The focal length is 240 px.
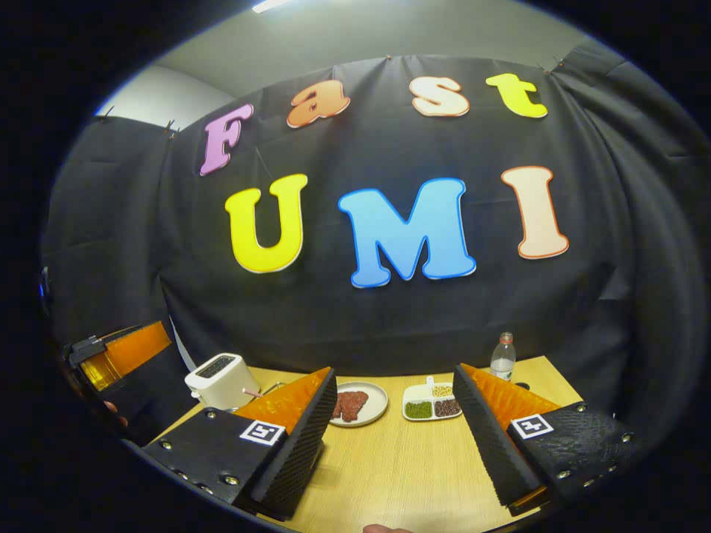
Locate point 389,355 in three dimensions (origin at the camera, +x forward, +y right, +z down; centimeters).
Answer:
(68.3, 9.8, 31.3)

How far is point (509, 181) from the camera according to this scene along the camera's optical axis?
528 millimetres

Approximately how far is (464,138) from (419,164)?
0.18 metres

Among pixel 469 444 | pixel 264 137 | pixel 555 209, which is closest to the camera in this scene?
pixel 469 444

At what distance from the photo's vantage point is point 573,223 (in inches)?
18.79

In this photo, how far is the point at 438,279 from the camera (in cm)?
61.2

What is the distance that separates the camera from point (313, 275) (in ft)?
2.30

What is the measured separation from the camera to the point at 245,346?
2.664 feet

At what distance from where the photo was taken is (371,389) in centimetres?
62.4

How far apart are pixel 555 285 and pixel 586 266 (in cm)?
14.3

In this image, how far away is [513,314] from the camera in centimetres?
56.3

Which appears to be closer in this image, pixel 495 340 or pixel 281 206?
pixel 495 340

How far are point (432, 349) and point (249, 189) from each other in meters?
0.83

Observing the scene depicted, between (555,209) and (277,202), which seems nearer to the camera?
(555,209)

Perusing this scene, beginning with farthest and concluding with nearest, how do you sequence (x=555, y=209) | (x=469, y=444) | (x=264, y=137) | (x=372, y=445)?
(x=264, y=137)
(x=555, y=209)
(x=372, y=445)
(x=469, y=444)

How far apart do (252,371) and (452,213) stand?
966 mm

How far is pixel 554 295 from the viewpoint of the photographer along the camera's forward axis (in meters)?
0.52

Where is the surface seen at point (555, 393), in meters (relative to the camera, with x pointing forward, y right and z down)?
(0.369, 0.508, 0.384)

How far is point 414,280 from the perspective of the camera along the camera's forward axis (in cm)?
63.0

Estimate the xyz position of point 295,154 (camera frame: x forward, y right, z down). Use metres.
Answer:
(0.675, -0.204, -0.407)

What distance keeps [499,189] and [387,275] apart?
42.4 cm

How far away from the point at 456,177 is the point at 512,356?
550mm

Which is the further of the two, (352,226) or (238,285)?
(238,285)
